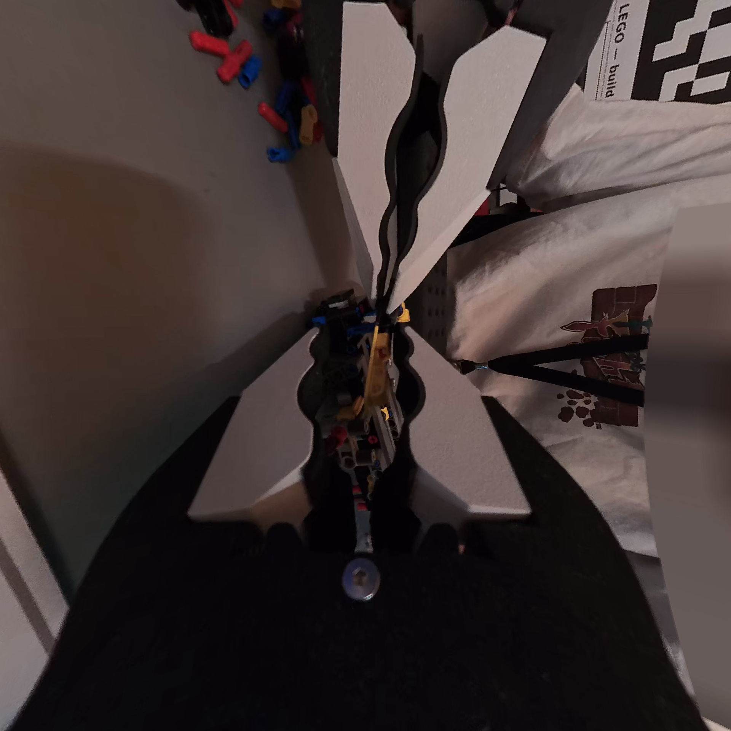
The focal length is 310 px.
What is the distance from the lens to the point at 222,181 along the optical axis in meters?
0.123

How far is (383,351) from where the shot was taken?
130 mm

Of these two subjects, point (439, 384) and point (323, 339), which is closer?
point (439, 384)

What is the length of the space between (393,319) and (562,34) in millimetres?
106

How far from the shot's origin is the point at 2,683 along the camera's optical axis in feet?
0.242

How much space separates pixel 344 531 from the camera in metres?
0.177

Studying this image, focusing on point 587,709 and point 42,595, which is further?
point 42,595

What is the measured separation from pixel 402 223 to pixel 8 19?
9.08 inches

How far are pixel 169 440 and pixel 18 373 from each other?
44 mm

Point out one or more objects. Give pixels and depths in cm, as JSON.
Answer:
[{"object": "printed sheet", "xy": [672, 47], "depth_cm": 46.6}, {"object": "grey-black-yellow build", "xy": [367, 415], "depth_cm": 13.9}, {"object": "table", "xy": [99, 118], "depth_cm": 8.8}]

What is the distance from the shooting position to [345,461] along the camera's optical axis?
14.6 cm

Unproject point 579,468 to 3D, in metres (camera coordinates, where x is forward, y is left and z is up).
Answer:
(0.328, -0.229, -0.111)

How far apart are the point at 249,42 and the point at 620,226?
35.7 cm

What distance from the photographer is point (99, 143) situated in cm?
8.8

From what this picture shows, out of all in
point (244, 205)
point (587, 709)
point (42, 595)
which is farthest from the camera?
point (244, 205)

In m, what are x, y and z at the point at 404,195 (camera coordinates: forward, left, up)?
(0.262, -0.033, 0.145)

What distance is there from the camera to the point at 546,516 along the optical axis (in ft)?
0.206

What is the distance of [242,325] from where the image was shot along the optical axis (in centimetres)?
13.4
